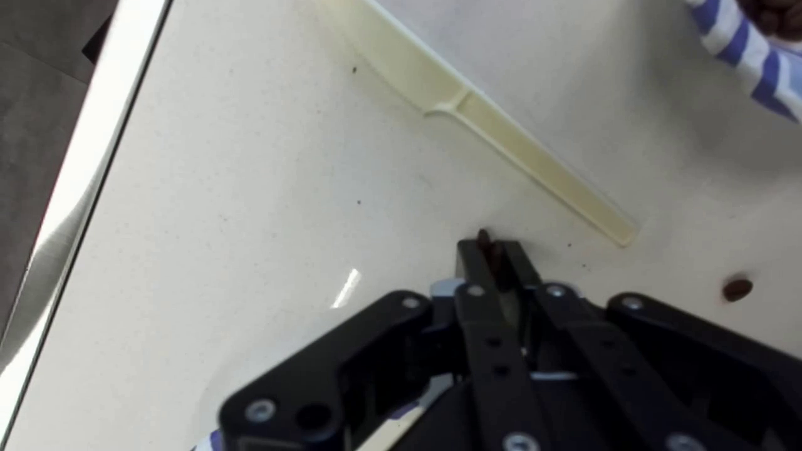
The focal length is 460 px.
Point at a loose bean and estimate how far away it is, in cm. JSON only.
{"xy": [737, 289], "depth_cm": 17.8}
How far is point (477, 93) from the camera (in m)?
0.15
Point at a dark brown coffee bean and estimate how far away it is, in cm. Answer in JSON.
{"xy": [484, 237], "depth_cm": 16.8}
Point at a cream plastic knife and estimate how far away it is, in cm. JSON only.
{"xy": [482, 118], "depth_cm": 15.6}
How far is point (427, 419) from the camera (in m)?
0.09
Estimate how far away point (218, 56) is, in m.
0.15
